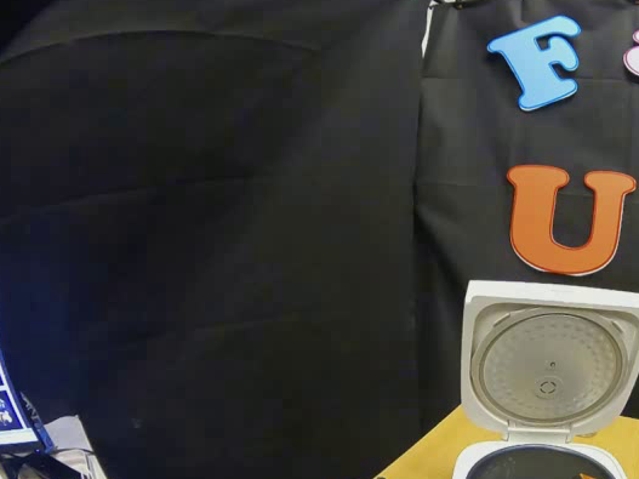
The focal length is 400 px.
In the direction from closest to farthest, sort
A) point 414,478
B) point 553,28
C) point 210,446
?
point 414,478, point 210,446, point 553,28

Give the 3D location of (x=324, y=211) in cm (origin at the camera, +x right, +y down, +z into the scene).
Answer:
(0.8, -6.7, 84.8)

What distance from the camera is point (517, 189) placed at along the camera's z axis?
843 millimetres

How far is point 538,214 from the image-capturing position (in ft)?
2.64

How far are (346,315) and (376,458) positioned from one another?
1.520ft

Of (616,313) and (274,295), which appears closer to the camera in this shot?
(616,313)

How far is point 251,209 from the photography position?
2.501 ft

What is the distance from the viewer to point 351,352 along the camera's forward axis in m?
0.87

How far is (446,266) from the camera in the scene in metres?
0.95

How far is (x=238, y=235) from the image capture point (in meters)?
0.75

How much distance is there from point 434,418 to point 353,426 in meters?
0.31

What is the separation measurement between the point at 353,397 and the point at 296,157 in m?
0.63

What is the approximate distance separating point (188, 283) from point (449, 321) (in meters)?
0.66

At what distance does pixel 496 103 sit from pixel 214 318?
0.87 meters

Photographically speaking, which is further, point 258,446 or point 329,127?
point 329,127

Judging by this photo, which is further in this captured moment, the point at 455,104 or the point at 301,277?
the point at 455,104

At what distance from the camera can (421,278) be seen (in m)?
1.00

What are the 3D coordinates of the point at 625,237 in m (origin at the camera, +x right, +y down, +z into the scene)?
(0.654, -0.036, 0.656)

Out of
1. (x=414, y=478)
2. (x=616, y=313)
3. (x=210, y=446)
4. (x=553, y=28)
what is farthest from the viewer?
(x=553, y=28)

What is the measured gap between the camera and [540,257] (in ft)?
2.61

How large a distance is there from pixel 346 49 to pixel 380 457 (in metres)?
1.19

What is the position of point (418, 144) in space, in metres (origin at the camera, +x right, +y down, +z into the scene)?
(0.247, -0.296, 1.010)

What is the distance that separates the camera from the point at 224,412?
0.70 metres
